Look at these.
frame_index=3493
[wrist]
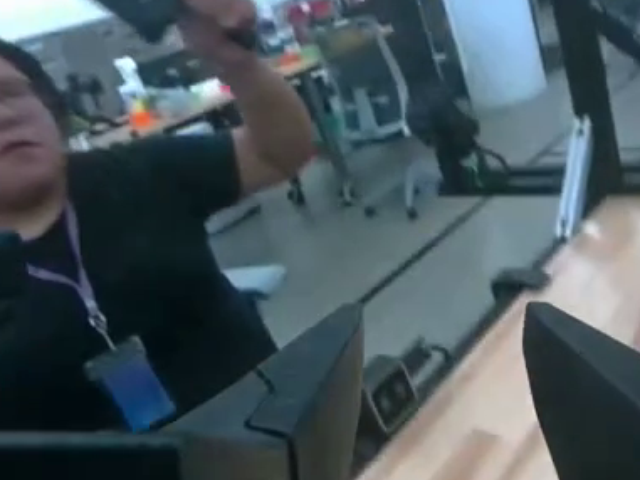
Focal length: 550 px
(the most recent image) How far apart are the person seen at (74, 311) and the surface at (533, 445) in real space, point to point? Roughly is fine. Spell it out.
forty-six centimetres

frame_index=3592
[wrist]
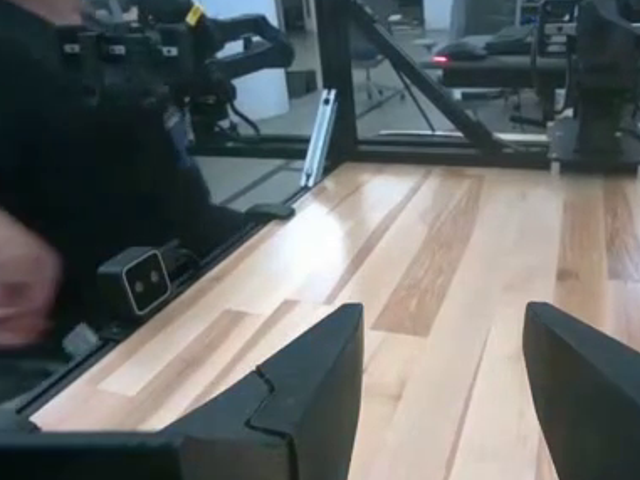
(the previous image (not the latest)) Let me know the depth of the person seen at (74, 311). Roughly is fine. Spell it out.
fifty-nine centimetres

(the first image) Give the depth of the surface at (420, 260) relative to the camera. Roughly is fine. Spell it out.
two hundred forty-six centimetres

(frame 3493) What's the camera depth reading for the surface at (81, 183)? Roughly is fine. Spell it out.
sixty-four centimetres

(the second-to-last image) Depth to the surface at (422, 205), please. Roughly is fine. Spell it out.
three hundred ten centimetres

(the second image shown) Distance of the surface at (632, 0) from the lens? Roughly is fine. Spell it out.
forty-eight centimetres

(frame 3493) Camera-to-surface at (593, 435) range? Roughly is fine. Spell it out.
seven centimetres

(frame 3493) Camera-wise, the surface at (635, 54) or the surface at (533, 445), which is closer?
the surface at (533, 445)

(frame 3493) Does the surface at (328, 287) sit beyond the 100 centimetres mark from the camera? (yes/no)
yes

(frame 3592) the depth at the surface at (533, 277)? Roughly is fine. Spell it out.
forty-six centimetres

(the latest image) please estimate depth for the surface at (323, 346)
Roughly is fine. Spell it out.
eight centimetres

